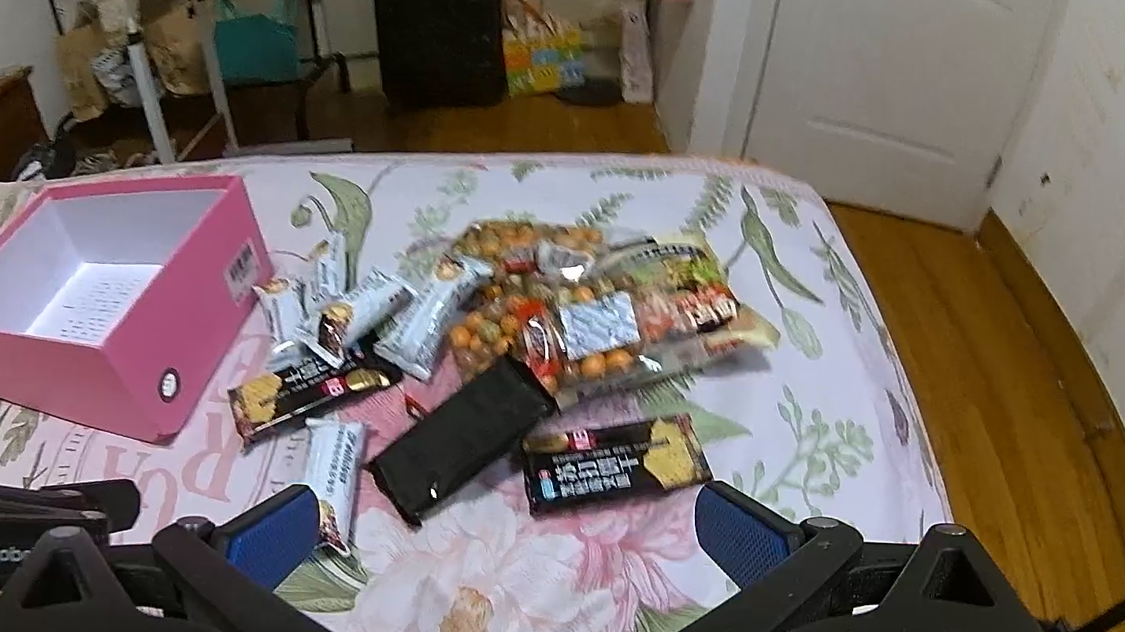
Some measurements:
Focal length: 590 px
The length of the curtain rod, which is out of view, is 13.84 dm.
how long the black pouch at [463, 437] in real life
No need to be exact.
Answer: 120 mm.
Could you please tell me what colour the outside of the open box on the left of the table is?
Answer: The outside of the open box is pink.
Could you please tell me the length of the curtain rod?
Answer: The curtain rod is 13.84 dm long.
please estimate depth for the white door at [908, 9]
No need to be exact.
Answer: 950 mm.
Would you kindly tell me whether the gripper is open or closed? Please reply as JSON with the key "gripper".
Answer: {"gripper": "open"}
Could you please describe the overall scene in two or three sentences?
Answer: Several wrapped snacks, in white, black and clear packaging, lie on a table covered with a floral cloth, next to an open box. The two fingers of a gripper reach in from the bottom of the view. Behind the table there are a wooden floor, a door and some bags.
